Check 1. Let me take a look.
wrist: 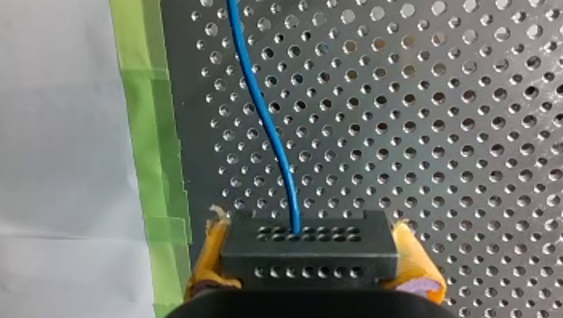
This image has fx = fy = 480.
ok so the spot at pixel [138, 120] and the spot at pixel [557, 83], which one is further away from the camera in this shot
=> the spot at pixel [138, 120]
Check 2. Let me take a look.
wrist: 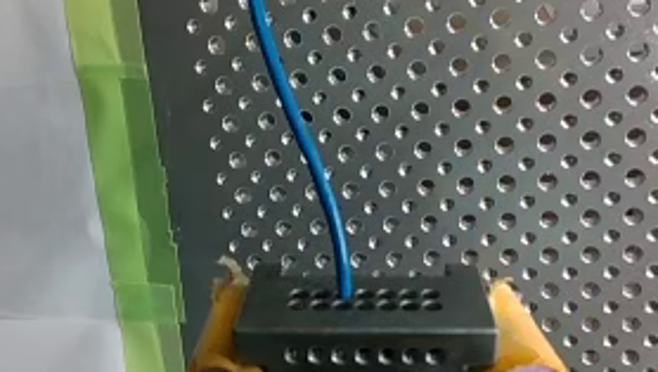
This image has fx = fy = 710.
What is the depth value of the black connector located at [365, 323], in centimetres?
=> 10.7 cm
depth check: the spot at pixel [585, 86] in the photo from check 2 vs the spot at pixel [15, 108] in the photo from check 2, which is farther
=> the spot at pixel [15, 108] in the photo from check 2
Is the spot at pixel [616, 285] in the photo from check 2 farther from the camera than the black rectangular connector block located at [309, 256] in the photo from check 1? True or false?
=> true
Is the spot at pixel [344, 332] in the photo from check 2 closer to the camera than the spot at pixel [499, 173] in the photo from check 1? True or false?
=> true
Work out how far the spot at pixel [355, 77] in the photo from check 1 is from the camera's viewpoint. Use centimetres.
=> 35.1 cm
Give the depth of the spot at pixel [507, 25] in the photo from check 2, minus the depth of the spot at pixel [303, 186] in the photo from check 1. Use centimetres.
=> -5.3 cm
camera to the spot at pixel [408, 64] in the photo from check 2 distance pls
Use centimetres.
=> 34.8 cm
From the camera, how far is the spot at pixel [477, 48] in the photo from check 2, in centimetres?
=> 33.9 cm
